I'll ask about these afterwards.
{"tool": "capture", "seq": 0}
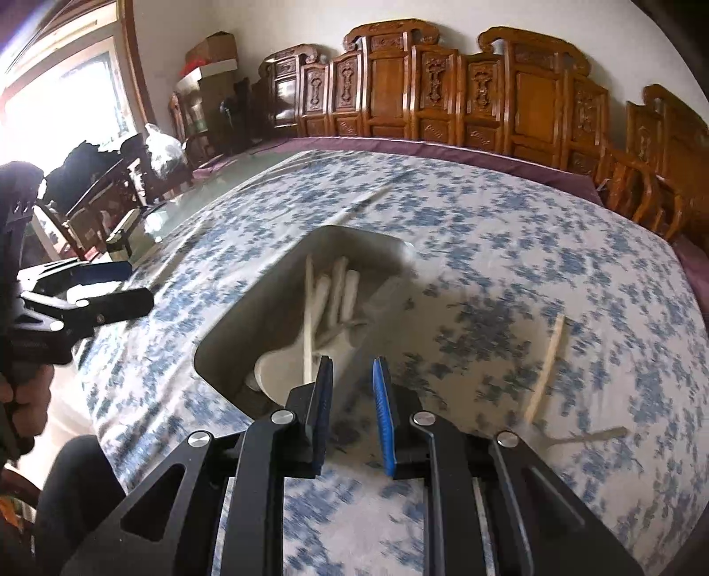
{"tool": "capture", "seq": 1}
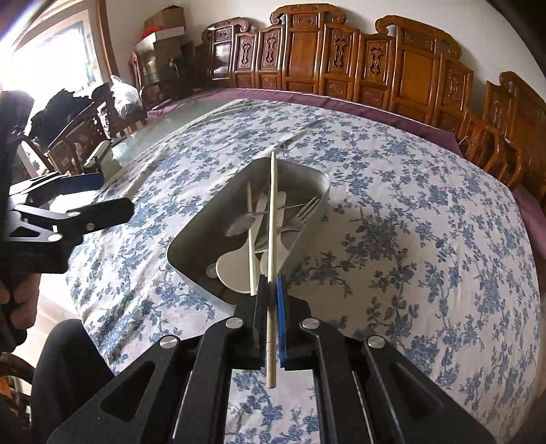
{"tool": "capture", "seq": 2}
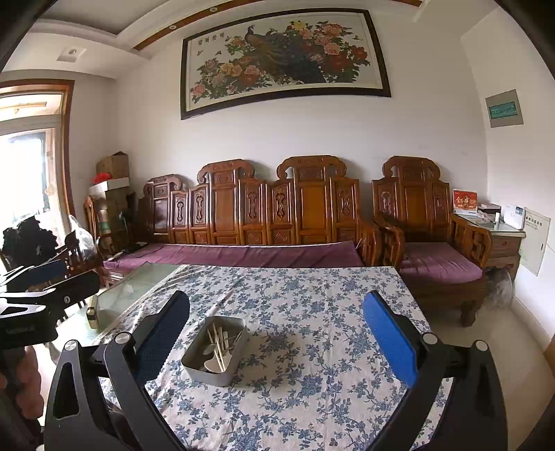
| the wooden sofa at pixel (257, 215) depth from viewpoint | 164.1 cm. |
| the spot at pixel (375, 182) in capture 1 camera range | 33.6 cm. |
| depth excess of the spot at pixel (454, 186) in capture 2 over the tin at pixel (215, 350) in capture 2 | 82.4 cm. |
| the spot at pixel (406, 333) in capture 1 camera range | 17.8 cm. |
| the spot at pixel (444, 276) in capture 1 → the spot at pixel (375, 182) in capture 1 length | 20.1 cm. |
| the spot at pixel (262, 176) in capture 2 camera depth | 165.8 cm. |
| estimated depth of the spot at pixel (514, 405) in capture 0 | 18.4 cm. |
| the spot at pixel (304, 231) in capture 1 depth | 21.5 cm. |
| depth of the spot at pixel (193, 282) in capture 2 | 88.8 cm. |
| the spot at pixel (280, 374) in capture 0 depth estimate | 20.5 cm. |
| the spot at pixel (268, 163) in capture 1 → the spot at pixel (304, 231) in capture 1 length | 14.2 cm. |
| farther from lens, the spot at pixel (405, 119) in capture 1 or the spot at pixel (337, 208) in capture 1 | The spot at pixel (405, 119) in capture 1. |
